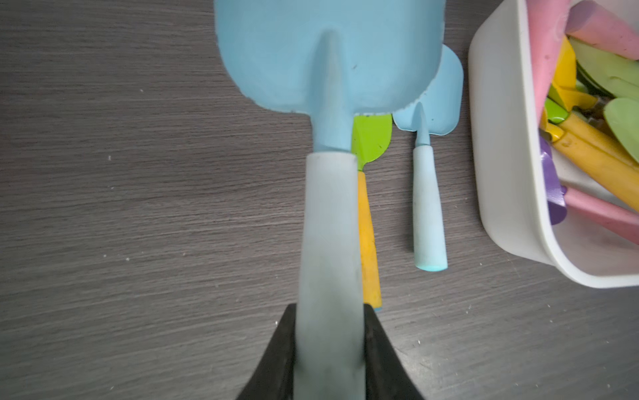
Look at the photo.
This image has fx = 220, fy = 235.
Q1. Report the depth value at the point at (501,145). Tell me briefly.
A1. Looks like 7.4 inches.

Q2. Taking depth into account, what's the distance between the point at (446,347) and the point at (104,68)? Tell me briefly.
A2. That's roughly 14.4 inches.

Q3. Verify: the point at (104,68) has smaller depth from the camera than the point at (549,175). Answer yes or no.
A3. Yes

Q4. Estimate depth: the point at (416,193). Tell me briefly.
A4. Close to 7.9 inches.

Q5. what's the real distance the point at (501,145) to the point at (267,282)
Tell me briefly.
A5. Around 8.8 inches, point to point.

